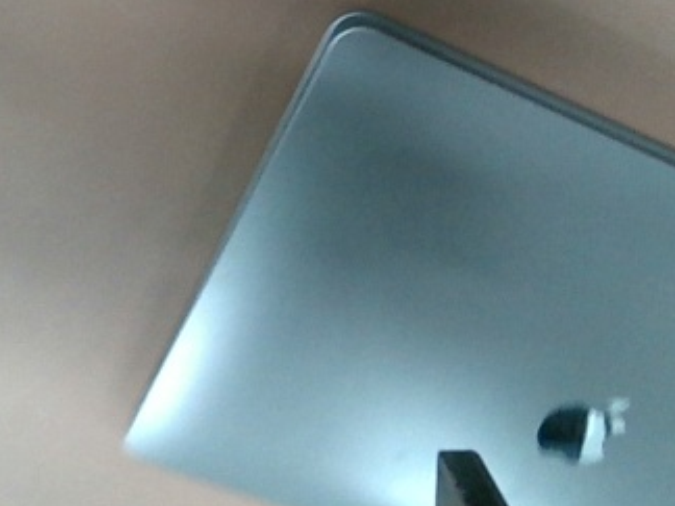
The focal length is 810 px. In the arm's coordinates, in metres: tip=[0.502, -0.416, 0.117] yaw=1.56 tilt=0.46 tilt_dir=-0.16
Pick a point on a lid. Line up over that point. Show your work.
Lid: pixel (517, 319)
Where the gripper would land: (246, 152)
Offset right in the image ≈ 0.097 m
Offset up in the image ≈ -0.063 m
Image right, in the arm's axes = (cos(yaw), sin(yaw)) = (cos(1.56), sin(1.56)) = (0.011, 1.000)
Image up, in the arm's axes = (-sin(yaw), cos(yaw)) = (-1.000, 0.011)
Move = offset right × image right + offset up × image up = 0.097 × (0.011, 1.000) + (-0.063) × (-1.000, 0.011) = (0.064, 0.096) m
Goal = tip + move = (0.502, -0.416) + (0.064, 0.096) = (0.566, -0.320) m
Distance to move = √(0.064² + 0.096²) = 0.115 m
Lined up before moving (within 0.02 m)? 0.115 ≥ 0.02, so no
